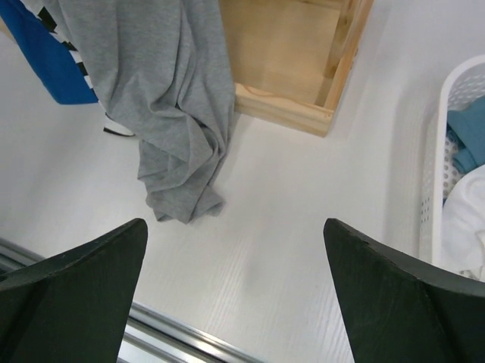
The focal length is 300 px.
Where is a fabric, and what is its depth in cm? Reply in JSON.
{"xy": [154, 56], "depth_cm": 37.0}
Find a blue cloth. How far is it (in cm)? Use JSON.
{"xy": [467, 122], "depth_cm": 37.5}
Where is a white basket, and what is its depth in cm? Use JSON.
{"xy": [464, 86], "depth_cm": 36.8}
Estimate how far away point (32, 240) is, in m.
0.428
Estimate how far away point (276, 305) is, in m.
0.371
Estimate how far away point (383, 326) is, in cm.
9.0
